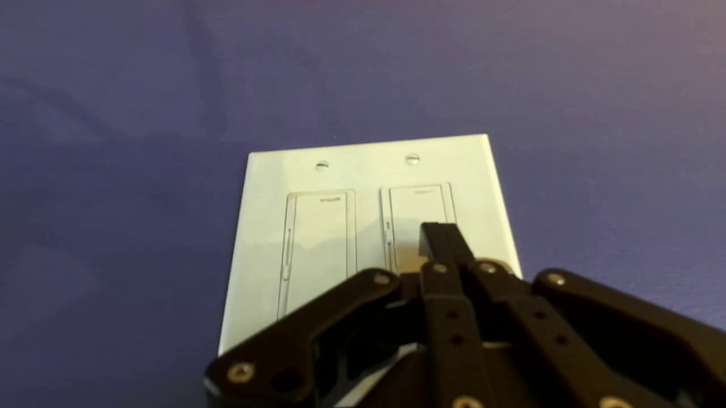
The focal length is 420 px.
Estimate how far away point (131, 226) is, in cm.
21.0
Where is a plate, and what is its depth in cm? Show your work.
Location: (367, 173)
Edges: (233, 254), (499, 183)
Size in the image = √((499 − 233)² + (254 − 183)²) = 275 px
Physical size ≈ 13.3 cm
Depth = focal length × physical size ÷ size in the image = 420 × 13.3 ÷ 275 = 20.3 cm
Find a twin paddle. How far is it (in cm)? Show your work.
Location: (320, 243)
Edges: (283, 251), (355, 254)
Size in the image = √((355 − 283)² + (254 − 251)²) = 72 px
Physical size ≈ 3.4 cm
Depth = focal length × physical size ÷ size in the image = 420 × 3.4 ÷ 72 = 19.8 cm
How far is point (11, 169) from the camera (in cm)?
23.0
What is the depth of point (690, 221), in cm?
19.5
